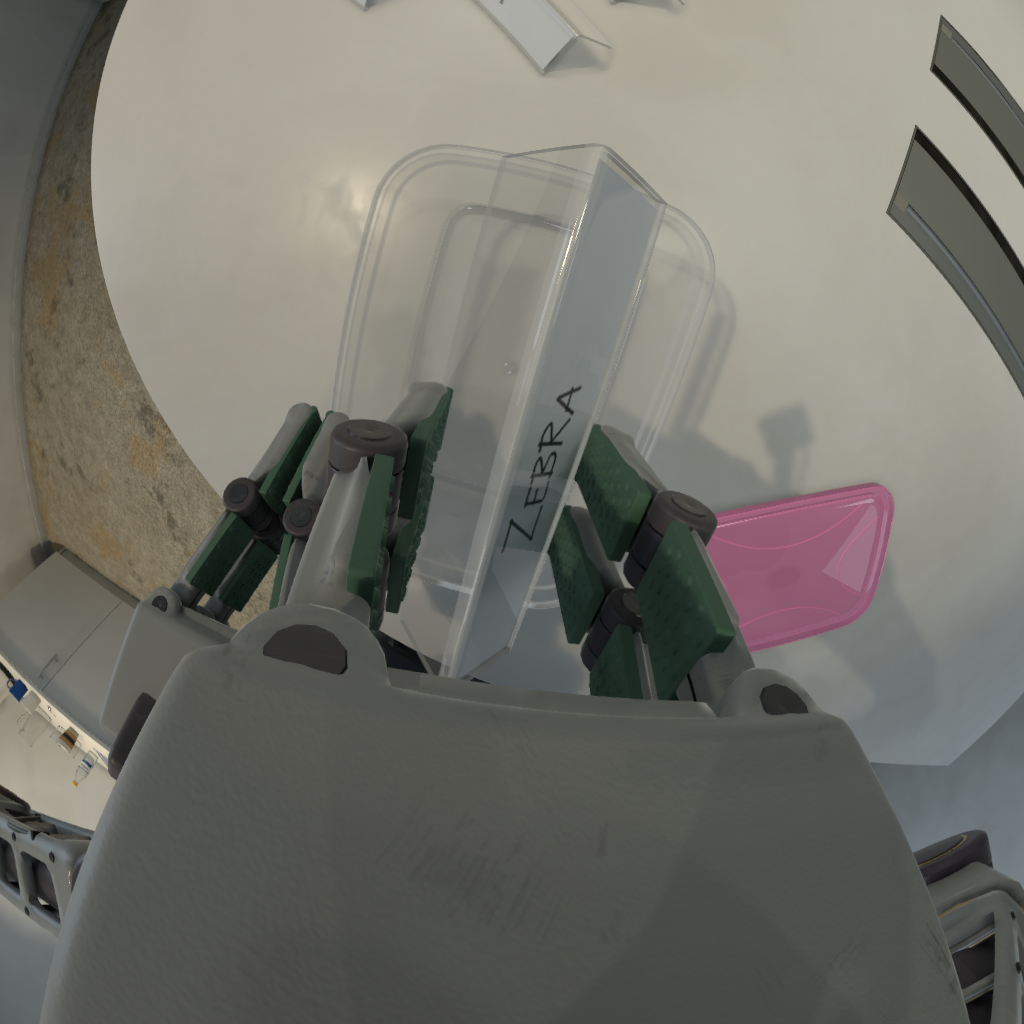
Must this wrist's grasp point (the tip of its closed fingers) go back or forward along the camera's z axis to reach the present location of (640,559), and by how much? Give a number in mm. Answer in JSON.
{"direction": "back", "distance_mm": 32}

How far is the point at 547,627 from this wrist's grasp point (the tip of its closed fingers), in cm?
25.1

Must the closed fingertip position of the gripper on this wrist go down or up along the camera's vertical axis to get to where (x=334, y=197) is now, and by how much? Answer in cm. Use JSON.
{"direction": "up", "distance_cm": 19.2}

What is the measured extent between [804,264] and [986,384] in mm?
229

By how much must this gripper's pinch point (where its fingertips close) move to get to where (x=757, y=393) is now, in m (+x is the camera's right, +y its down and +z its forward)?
(0.162, -0.074, 0.123)

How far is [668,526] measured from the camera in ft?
0.30

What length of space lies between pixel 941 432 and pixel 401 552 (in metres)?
0.41

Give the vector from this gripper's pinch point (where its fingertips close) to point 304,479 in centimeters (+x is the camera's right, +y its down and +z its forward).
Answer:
(-8.0, -1.0, 3.3)

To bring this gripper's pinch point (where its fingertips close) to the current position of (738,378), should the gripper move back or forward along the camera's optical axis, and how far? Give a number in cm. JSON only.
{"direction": "forward", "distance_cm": 12.0}

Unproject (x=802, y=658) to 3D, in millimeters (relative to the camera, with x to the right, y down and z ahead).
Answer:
(290, 146, 362)

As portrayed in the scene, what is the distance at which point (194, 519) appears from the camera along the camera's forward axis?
1.49m

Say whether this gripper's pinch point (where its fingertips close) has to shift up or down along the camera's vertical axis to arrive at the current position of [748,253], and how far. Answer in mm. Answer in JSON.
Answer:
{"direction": "up", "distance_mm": 153}

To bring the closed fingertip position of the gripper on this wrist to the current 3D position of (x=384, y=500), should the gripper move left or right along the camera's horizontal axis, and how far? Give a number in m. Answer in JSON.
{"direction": "left", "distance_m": 0.018}

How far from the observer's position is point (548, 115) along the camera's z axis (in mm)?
183

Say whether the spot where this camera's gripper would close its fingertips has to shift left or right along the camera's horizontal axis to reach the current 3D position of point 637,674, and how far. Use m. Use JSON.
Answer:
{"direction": "right", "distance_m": 0.029}

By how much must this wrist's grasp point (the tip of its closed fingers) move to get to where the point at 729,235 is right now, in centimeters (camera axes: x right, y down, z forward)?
(13.1, -16.2, 7.8)

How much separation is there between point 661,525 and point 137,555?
2440 millimetres

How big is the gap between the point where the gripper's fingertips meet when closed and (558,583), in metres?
0.03

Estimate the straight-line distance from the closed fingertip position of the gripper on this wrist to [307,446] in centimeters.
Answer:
10.6

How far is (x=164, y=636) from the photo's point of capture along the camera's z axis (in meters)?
0.12
